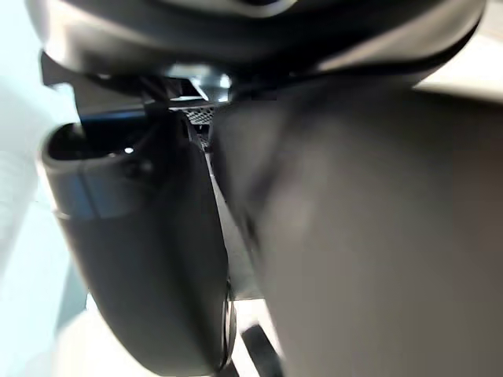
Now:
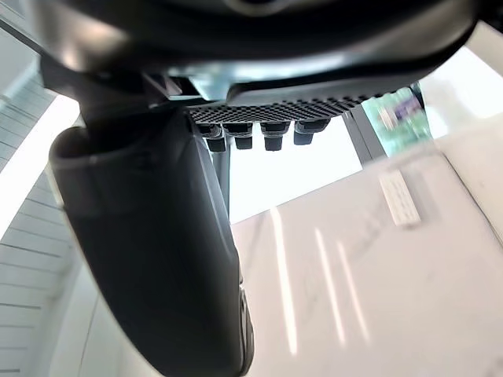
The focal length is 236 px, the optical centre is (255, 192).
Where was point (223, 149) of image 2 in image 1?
moved
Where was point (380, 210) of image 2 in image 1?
hidden
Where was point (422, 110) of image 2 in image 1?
hidden
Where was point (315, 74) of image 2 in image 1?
on the gripper
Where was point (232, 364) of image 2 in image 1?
on the gripper
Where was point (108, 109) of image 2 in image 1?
on the gripper
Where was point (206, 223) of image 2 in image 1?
on the gripper
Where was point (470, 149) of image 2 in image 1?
hidden
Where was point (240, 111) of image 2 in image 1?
on the gripper
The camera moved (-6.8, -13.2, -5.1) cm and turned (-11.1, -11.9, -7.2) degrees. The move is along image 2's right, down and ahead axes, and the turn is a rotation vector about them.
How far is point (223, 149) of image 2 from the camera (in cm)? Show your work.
Same point in image 1: it moved, so can't triangulate
Depth by eye ~ 14.9 cm
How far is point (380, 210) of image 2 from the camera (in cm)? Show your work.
Same point in image 1: hidden, so can't triangulate
Depth by eye ~ 82.6 cm
